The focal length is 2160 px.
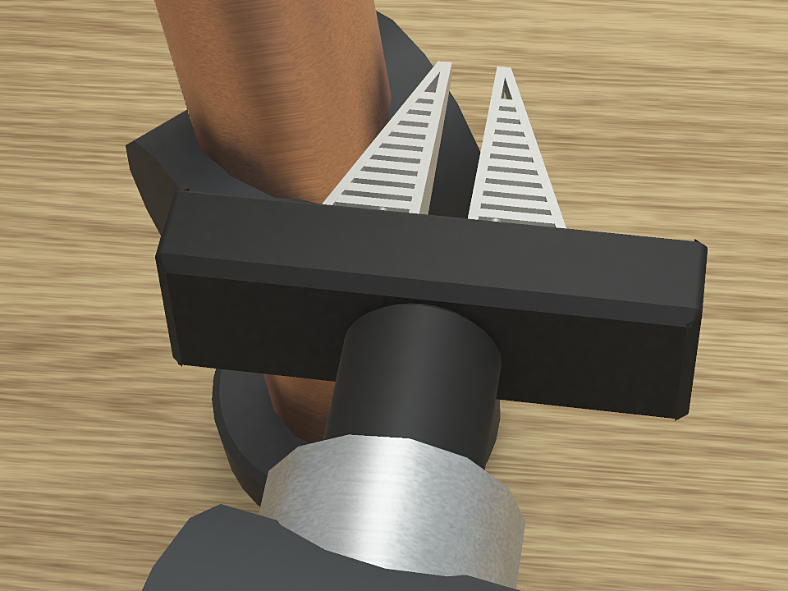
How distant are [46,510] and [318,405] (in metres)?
0.154

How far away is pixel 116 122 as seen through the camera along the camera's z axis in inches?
43.64

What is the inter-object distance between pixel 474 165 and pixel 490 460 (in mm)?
201

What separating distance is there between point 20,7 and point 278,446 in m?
0.338

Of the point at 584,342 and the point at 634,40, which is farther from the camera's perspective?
the point at 634,40

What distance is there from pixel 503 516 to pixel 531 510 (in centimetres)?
38.2

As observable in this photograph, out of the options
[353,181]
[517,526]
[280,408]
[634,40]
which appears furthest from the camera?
[634,40]

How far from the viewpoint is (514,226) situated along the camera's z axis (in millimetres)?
635

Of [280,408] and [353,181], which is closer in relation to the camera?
[353,181]

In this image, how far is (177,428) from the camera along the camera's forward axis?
3.292 feet

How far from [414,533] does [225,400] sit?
1.363 ft

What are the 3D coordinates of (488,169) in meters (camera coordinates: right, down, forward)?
(0.030, -0.039, 0.677)

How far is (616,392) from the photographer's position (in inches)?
25.39

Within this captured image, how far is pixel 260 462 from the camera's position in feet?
3.111

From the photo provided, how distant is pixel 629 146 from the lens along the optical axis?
1067mm

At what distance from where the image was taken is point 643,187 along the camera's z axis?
105.2 cm

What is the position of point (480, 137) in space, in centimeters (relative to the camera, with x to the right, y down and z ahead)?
(4.3, -7.9, 107.9)

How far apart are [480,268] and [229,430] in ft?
1.160

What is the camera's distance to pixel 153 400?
1.013m

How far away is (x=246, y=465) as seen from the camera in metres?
0.950

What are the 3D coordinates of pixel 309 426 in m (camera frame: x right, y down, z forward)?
(-0.036, 0.057, 0.937)

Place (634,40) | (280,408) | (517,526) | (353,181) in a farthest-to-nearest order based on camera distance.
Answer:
1. (634,40)
2. (280,408)
3. (353,181)
4. (517,526)
